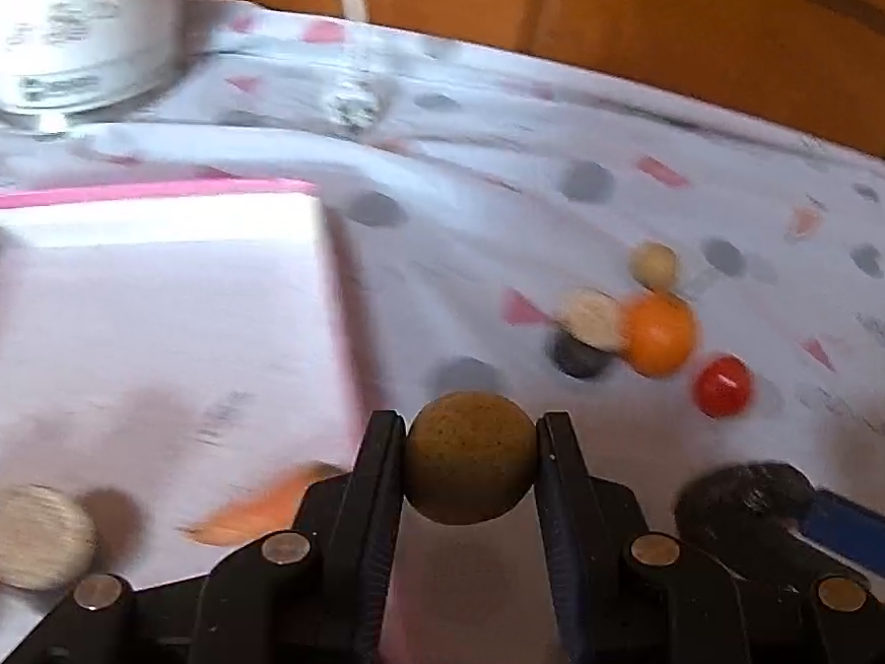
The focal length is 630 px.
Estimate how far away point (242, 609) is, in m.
0.064
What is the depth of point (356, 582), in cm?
7.3
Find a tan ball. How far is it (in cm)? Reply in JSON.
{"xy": [473, 447], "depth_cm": 10.8}
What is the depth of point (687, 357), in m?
0.273
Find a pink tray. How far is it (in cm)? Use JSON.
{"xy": [141, 351], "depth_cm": 22.6}
